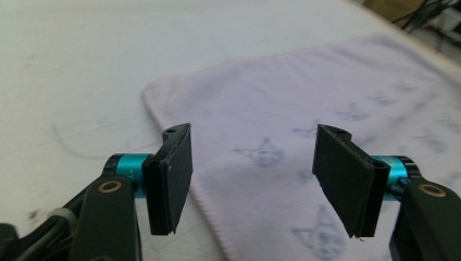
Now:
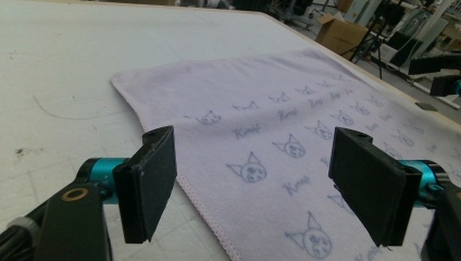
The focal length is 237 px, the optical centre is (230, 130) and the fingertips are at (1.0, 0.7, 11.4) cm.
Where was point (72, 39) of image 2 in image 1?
[97, 34]
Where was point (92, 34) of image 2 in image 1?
[121, 25]
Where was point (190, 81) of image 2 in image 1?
[239, 91]
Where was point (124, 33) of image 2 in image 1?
[158, 22]
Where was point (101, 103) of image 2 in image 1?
[132, 131]
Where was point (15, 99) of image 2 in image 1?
[31, 130]
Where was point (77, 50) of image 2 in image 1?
[104, 50]
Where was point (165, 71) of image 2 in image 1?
[208, 77]
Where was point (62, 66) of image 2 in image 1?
[86, 75]
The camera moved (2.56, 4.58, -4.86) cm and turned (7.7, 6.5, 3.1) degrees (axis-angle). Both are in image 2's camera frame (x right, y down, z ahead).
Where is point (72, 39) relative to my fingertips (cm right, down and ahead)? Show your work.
Same point in image 1: (97, 34)
Lens distortion: small
With the camera's turn undone = (97, 34) rotated by (-7.7, -6.5, -3.1) degrees = (62, 72)
Shift in y = 72 - 39 = 33 px
Pixels from centre = 72 - 130 = -58 px
Depth = (focal length × move down - pixels from centre × move ahead) / shift = (237 × 4.58 - (-58) × (-4.86)) / 33 = (1085.46 - 281.88) / 33 = 803.58 / 33 = 24.4 cm
Right of the camera ≈ -16.5 cm
Down from the camera ≈ -9.5 cm
From the fingertips = (right, down, depth) - fingertips = (-16.5, -9.5, 24.4) - (1.0, 0.7, 11.4) = (-17.5, -10.2, 13.0) cm
Is that point where the fingertips would close? no
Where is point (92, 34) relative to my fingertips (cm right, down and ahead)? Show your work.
Same point in image 1: (121, 25)
Lens distortion: small
With the camera's turn undone = (121, 25) rotated by (-7.7, -6.5, -3.1) degrees = (88, 63)
Shift in y = 63 - 34 = 29 px
Pixels from centre = 63 - 130 = -67 px
Depth = (focal length × move down - pixels from centre × move ahead) / shift = (237 × 4.58 - (-67) × (-4.86)) / 29 = (1085.46 - 325.62) / 29 = 759.84 / 29 = 26.2 cm
Right of the camera ≈ -15.4 cm
Down from the camera ≈ -10.8 cm
From the fingertips = (right, down, depth) - fingertips = (-15.4, -10.8, 26.2) - (1.0, 0.7, 11.4) = (-16.4, -11.5, 14.8) cm
Is that point where the fingertips would close? no
